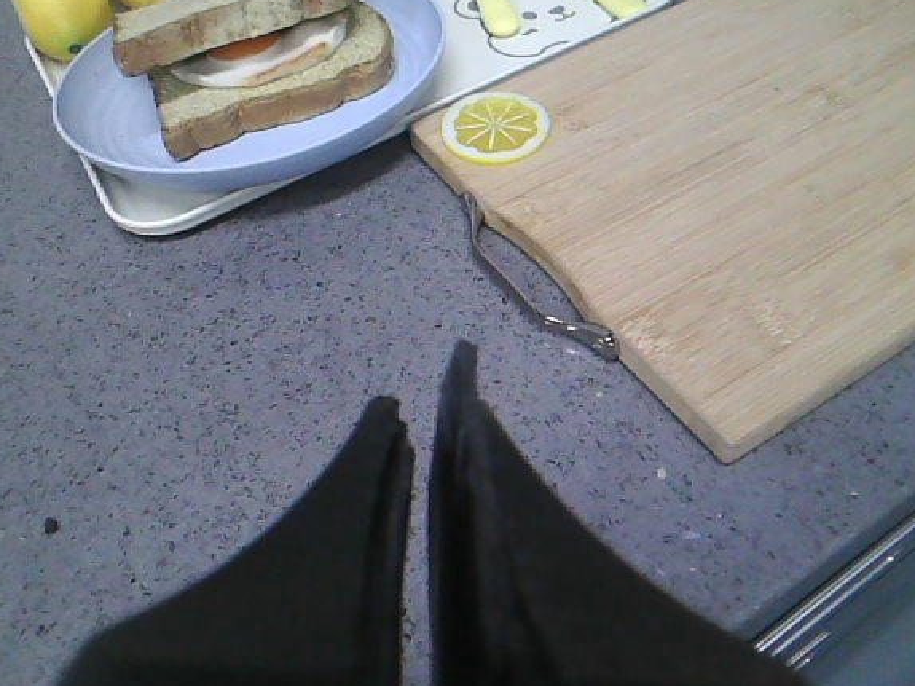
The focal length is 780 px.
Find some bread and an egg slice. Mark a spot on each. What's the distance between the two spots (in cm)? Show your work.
Bread: at (219, 11), depth ≈ 41.4 cm
Egg slice: at (268, 56), depth ≈ 43.6 cm
Gap in the image plane ≈ 2.7 cm
Depth gap = 43.6 − 41.4 = 2.2 cm
Straight-line distance = √(gap in the image plane² + depth gap²) = √(2.7² + 2.2²) = 3.5 cm
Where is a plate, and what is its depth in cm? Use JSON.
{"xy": [106, 112], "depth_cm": 46.8}
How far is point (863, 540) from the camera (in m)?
0.279
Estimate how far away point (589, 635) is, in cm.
6.2
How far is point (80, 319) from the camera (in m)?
0.379
